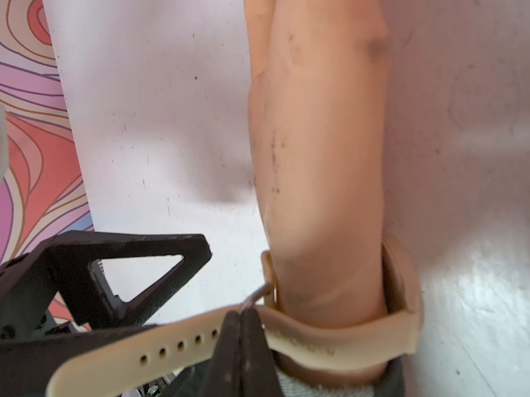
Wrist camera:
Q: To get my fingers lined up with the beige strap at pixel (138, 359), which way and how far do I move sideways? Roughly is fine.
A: 3 cm left, more or less.
